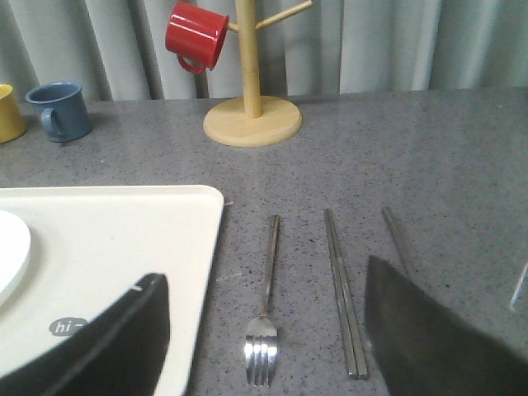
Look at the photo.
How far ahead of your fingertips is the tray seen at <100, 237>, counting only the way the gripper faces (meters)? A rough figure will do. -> 0.28 meters.
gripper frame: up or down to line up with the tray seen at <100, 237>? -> Down.
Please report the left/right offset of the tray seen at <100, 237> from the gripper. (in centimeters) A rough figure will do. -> Left by 17 centimeters.
